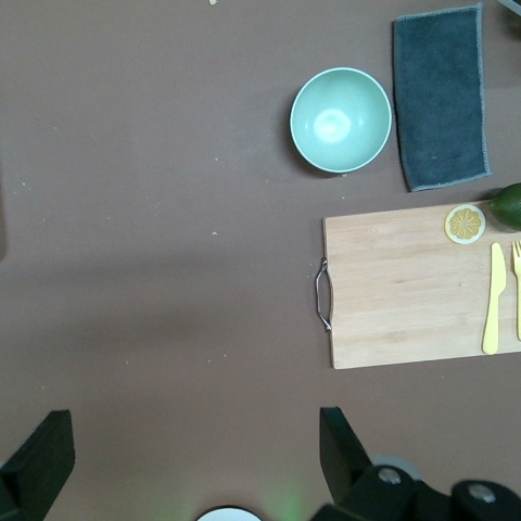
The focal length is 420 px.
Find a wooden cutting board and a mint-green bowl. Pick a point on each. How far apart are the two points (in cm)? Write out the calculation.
Wooden cutting board: at (409, 288), depth ≈ 63.1 cm
Mint-green bowl: at (342, 107), depth ≈ 58.0 cm
Offset across the image ≈ 27.8 cm
Depth offset = 63.1 - 58.0 = 5.1 cm
Total distance = √(offset across the image² + depth offset²) = √(27.8² + 5.1²) = 28.3 cm
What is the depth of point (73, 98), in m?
0.598
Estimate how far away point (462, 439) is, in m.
0.681
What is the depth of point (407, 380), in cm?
66.4
